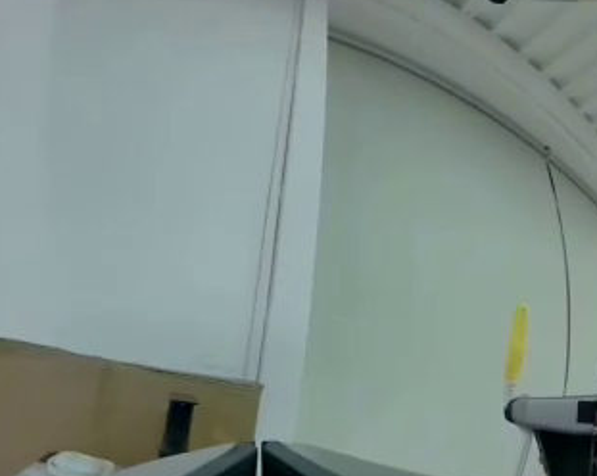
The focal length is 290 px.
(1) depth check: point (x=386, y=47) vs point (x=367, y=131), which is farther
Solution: point (x=386, y=47)
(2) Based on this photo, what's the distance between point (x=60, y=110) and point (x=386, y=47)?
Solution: 151.0 cm
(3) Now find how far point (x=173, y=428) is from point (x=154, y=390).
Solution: 12.3 cm
